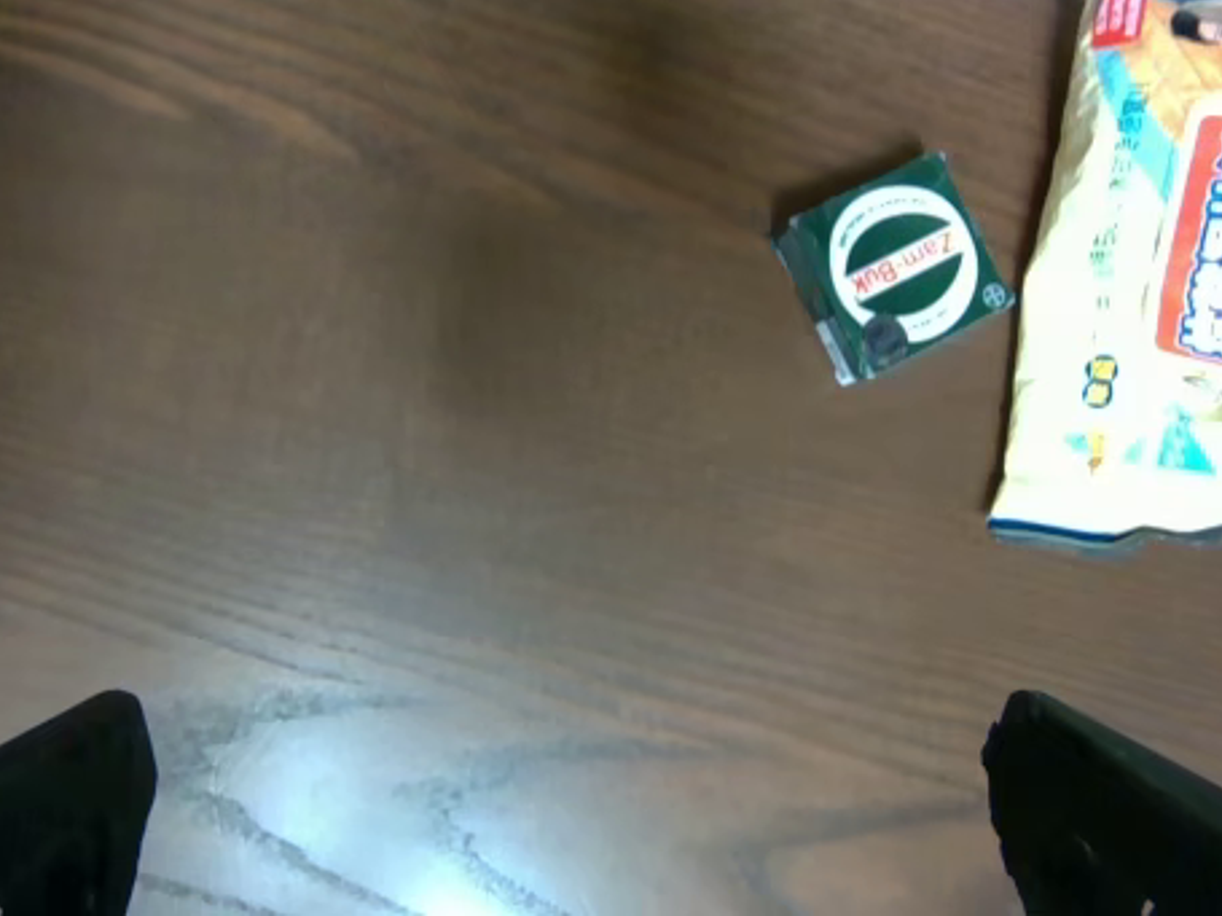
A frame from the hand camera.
Is the green pack too big across to fit between gripper fingers set to 0.05m? Reply YES or NO.
YES
The green pack stays put; if you carried the snack bag seen at x=1215, y=366 there, would you move it right or left across the image?
left
